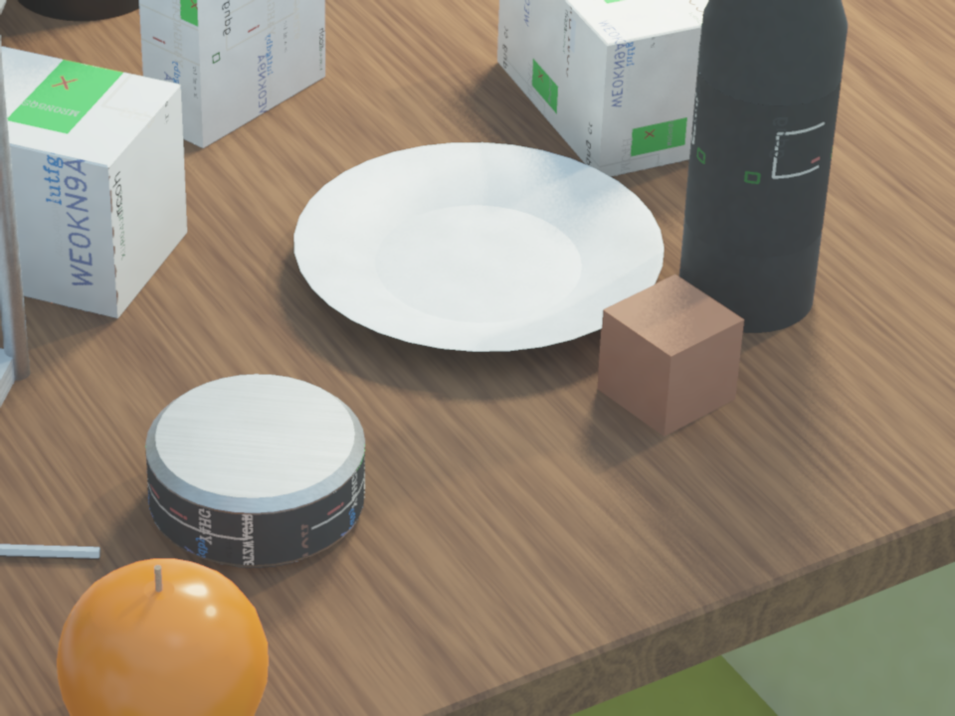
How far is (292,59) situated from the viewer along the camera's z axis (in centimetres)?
129.8

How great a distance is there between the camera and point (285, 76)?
51.12 inches

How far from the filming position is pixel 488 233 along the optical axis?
1.213 m

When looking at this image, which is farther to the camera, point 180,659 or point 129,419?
point 129,419

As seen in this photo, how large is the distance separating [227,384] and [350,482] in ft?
0.238

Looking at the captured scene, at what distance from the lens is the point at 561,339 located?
1130 mm

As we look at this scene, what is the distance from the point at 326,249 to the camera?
1.184 m

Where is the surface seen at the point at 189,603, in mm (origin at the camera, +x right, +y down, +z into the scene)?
(-98, 84, 916)

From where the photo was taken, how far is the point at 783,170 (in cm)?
111.4

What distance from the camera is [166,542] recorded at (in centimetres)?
104.2

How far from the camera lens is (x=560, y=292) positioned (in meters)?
1.177

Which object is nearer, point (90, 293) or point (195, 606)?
point (195, 606)

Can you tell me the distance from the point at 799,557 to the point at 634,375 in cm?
11.0

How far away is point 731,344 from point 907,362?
92 mm

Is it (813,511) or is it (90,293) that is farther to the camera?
(90,293)

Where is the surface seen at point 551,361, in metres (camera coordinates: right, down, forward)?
(0.032, 0.001, 1.143)

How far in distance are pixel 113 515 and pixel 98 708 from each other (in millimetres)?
155
